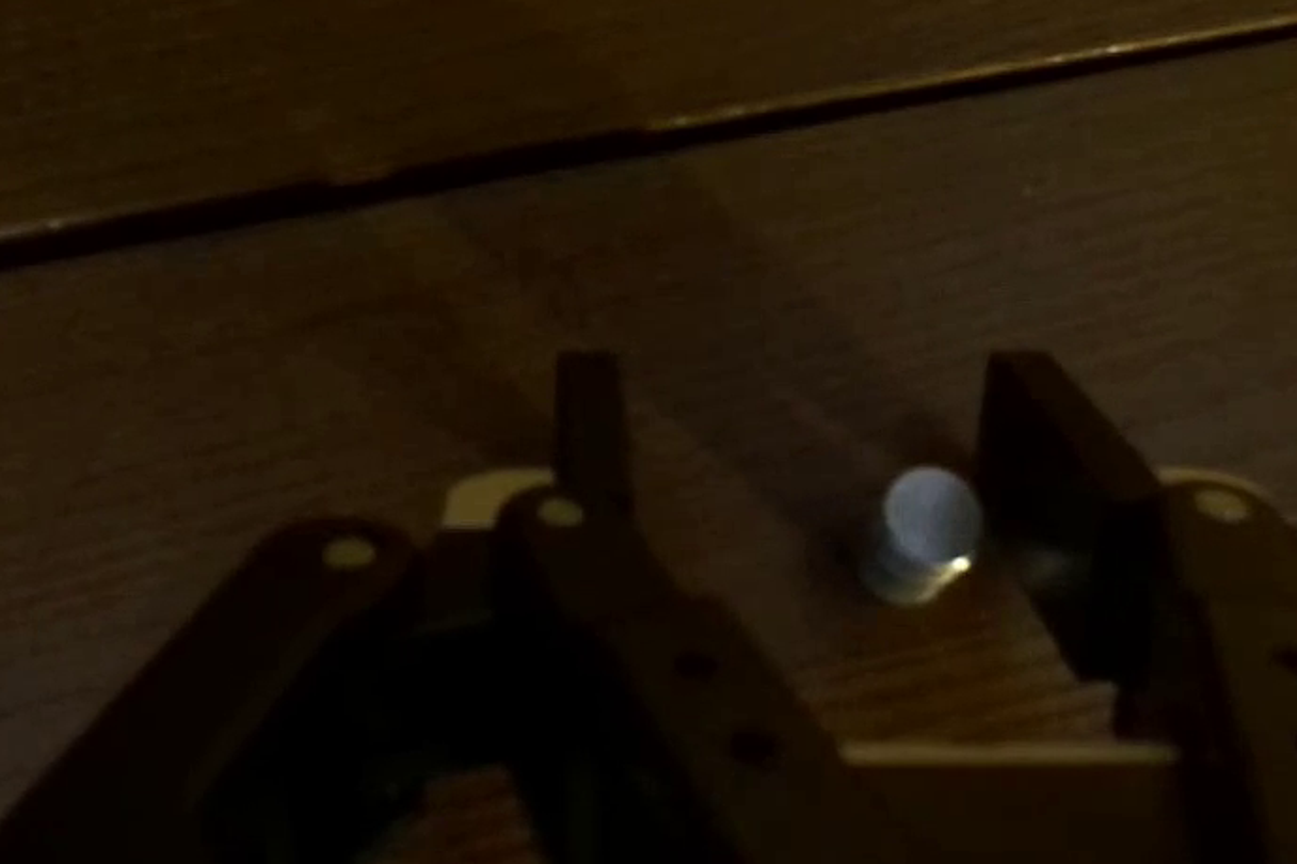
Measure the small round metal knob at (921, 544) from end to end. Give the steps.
Actual size ≈ 1.7 cm
Edge pixels: (898, 605), (950, 472)
Size in the image = √((950 − 898)² + (605 − 472)²) = 143 px
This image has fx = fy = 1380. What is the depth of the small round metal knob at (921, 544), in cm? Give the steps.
Depth = focal length × actual size / size in the image = 1380 × 1.7 / 143 = 16.4 cm
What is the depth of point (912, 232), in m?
0.182
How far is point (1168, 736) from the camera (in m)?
0.106
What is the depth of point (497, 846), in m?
0.148
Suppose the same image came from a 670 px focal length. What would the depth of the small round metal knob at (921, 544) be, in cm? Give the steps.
Depth = focal length × actual size / size in the image = 670 × 1.7 / 143 = 8.0 cm
